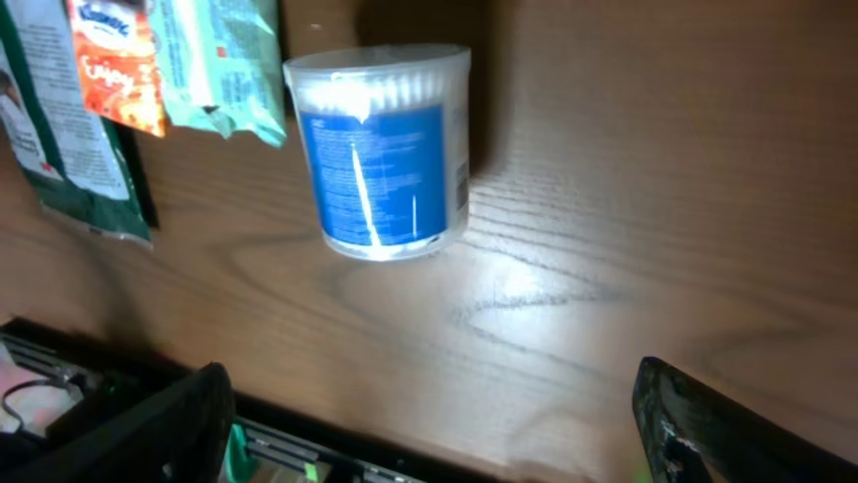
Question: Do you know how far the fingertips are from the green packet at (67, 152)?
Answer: 36 cm.

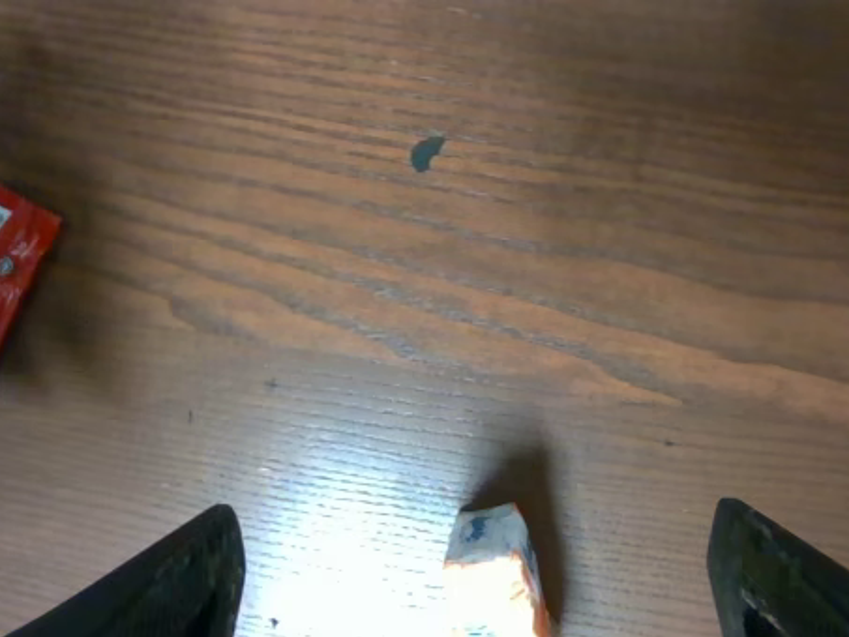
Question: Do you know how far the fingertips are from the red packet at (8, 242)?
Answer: 25 cm.

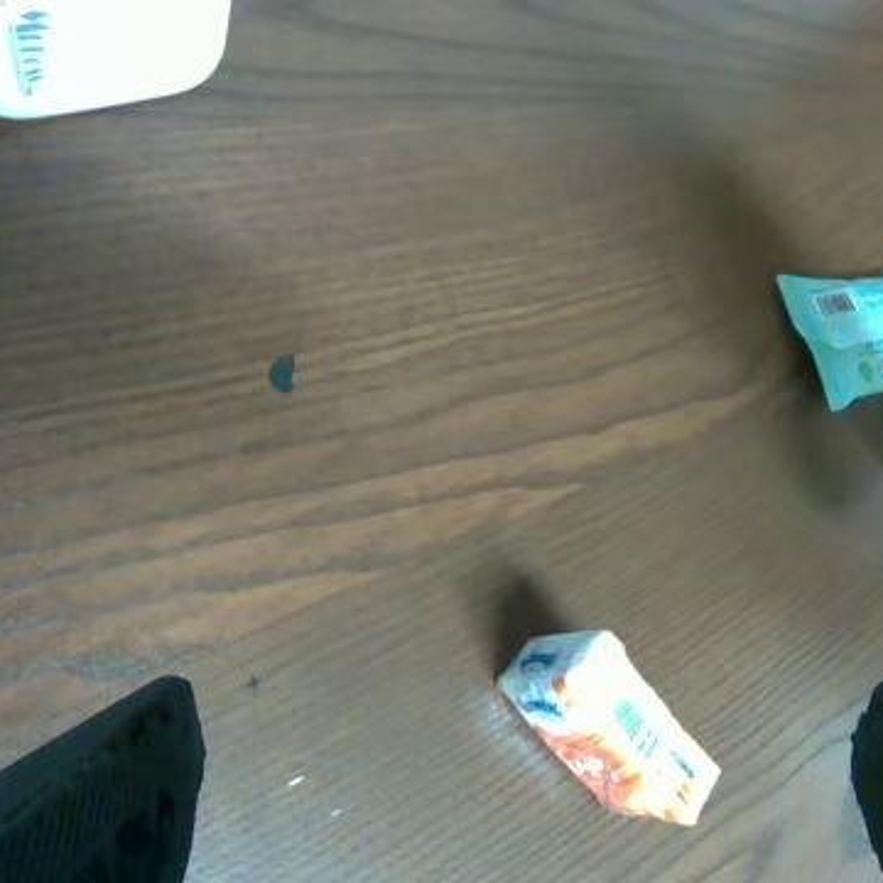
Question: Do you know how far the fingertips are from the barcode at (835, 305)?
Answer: 43 cm.

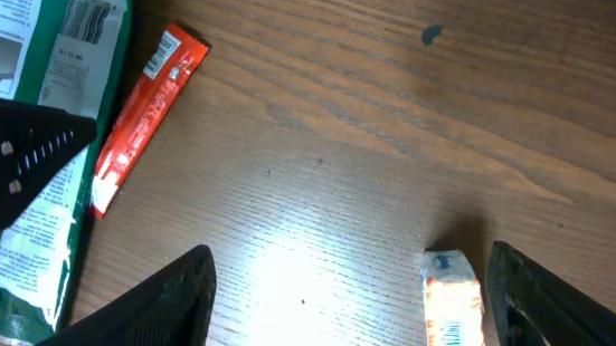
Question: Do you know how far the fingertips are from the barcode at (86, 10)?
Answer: 27 cm.

